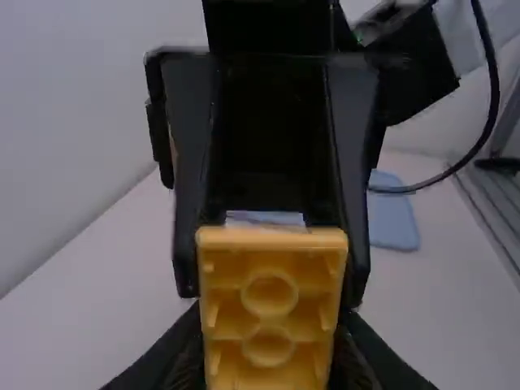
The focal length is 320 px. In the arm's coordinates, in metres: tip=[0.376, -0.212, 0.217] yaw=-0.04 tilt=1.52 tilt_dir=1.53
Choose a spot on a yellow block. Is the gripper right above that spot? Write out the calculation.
Yellow block: at (270, 322)
Going straight down, the gripper lands: below the image
Gap right in the image ~ 0.001 m
Gap up in the image ~ -0.018 m, after correcting for the viewing angle (in raw pixels, the point is above the landing spot)
Image right, in the arm's axes = (cos(yaw), sin(yaw)) = (cos(-0.04), sin(-0.04)) = (0.999, -0.040)
Image up, in the arm's axes = (-sin(yaw), cos(yaw)) = (0.040, 0.999)
Move = gap right * image right + gap up * image up = 0.001 * (0.999, -0.040) + (-0.018) * (0.040, 0.999) = (0.000, -0.018) m
Goal = tip + move = (0.376, -0.212) + (0.000, -0.018) = (0.376, -0.230) m
Distance to move = sqrt(0.000**2 + (-0.018)**2) = 0.018 m
Lined up (within 0.02 m)? 0.018 < 0.02, so yes
